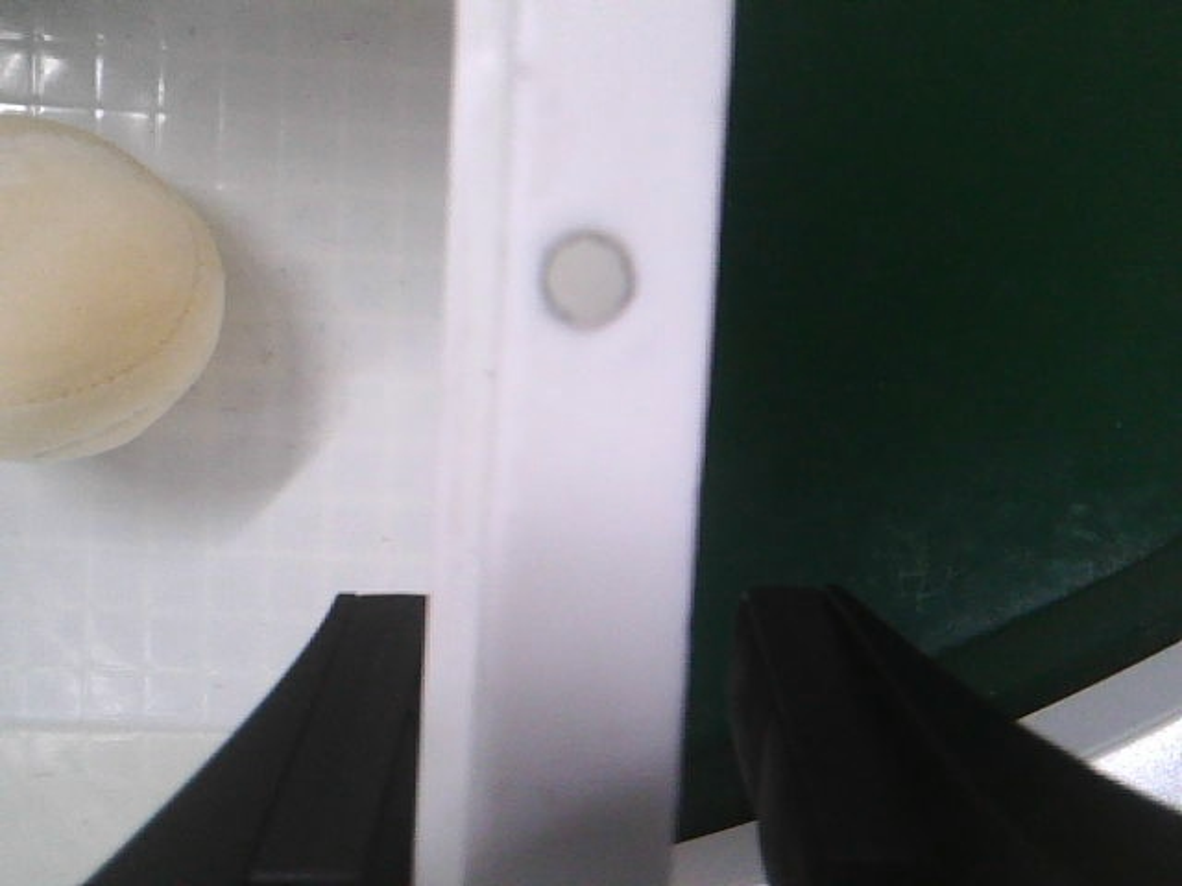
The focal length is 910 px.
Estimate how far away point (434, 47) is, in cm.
26.5
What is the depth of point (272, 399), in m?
0.274
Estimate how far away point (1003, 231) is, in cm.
28.2
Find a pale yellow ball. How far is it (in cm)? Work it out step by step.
Pixel: (93, 298)
Edge pixels: (113, 146), (113, 447)
Size in pixels = 447 - 146 = 301 px
Real size ≈ 7.5 cm
Distance = focal length * real size / size in pixels = 910 * 7.5 / 301 = 22.7 cm
